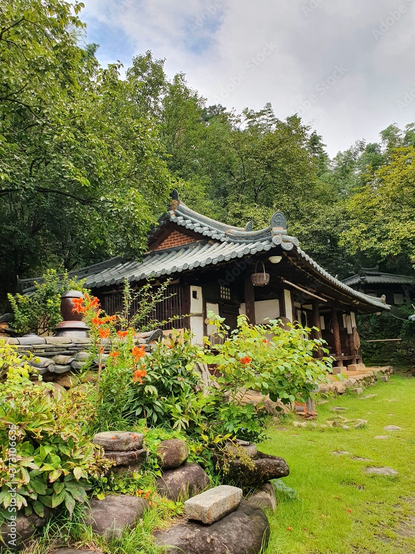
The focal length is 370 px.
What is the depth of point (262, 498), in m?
3.750
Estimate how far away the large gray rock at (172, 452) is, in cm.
335.2
